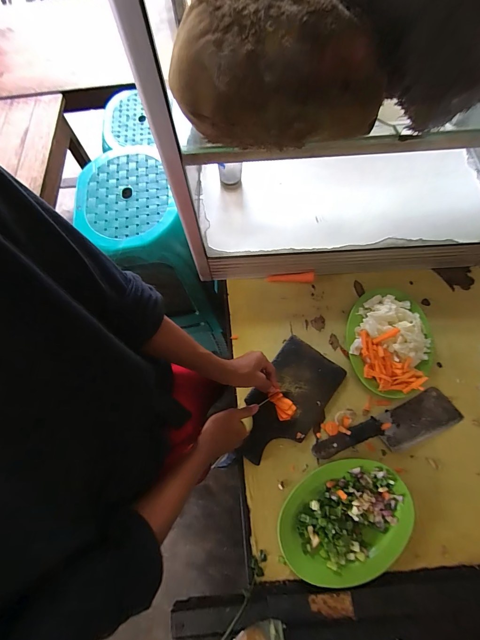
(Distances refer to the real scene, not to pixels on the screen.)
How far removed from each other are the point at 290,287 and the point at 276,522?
49.4 cm

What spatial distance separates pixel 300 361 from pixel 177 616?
0.501m

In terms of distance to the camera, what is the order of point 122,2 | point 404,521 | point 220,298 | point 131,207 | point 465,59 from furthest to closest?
point 220,298 > point 131,207 > point 404,521 > point 465,59 > point 122,2

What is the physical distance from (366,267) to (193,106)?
1.793ft

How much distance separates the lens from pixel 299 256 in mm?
660

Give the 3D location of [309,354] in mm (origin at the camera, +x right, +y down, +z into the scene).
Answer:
(155, 77, 656)

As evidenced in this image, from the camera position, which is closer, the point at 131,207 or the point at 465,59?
the point at 465,59

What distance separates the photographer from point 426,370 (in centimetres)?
63.8

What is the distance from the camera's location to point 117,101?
1.010 m

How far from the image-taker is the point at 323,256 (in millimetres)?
667

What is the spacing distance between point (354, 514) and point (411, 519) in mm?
107

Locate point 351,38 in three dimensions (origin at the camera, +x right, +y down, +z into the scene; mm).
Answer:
(126, -319, 334)

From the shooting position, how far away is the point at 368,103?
1.256 feet

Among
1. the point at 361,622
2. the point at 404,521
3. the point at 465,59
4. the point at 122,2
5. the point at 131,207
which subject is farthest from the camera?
the point at 131,207

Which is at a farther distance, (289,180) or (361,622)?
(289,180)

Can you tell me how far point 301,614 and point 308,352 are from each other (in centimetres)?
45.7

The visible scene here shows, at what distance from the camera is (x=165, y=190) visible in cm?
69.4

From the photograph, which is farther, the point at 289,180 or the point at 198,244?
the point at 289,180

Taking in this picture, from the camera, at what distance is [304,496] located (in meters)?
0.561

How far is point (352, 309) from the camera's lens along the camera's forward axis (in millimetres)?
695

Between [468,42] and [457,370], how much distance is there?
1.910 ft

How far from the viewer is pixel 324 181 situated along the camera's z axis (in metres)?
0.721

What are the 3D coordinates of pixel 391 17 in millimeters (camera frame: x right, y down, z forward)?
(167, -332, 324)
